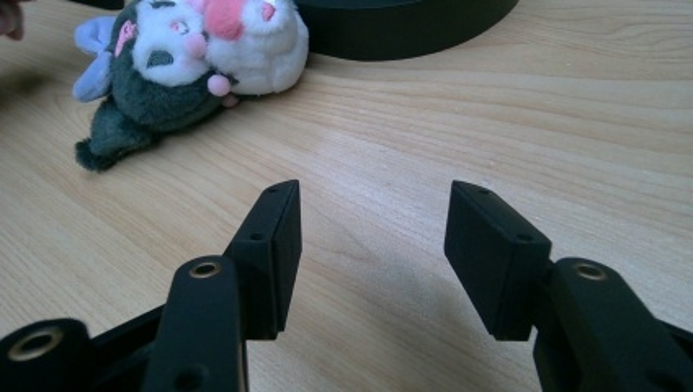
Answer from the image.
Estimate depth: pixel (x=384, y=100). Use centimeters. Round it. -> 17
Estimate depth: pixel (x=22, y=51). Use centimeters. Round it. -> 28
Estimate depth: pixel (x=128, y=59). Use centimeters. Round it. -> 16
